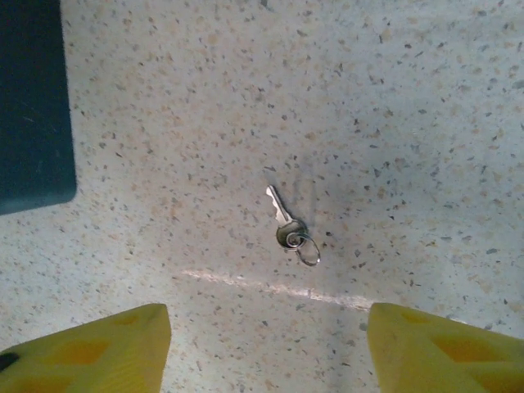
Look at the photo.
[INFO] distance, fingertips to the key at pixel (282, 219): 5.7 cm.
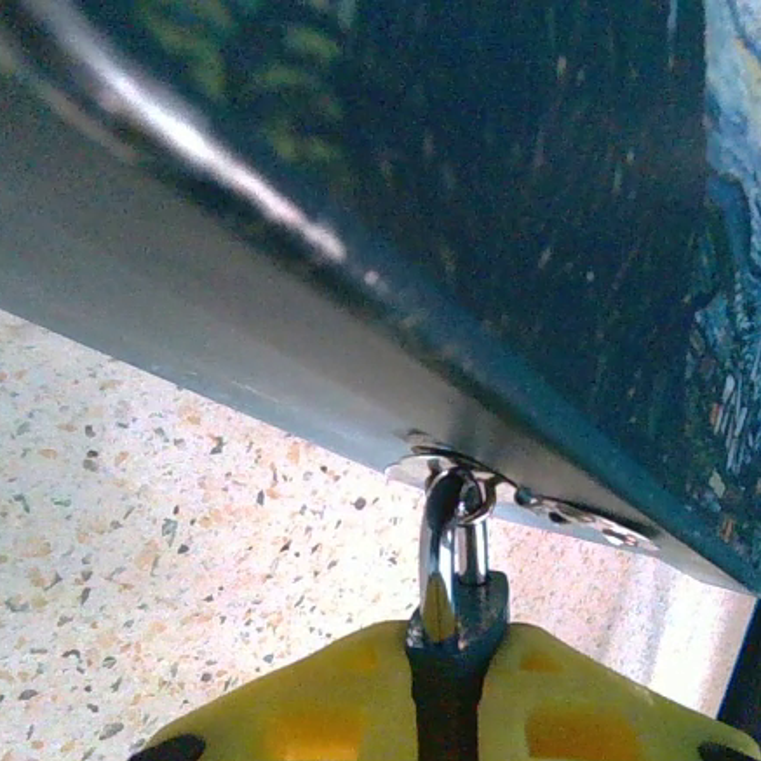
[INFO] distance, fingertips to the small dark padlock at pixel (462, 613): 1.6 cm.
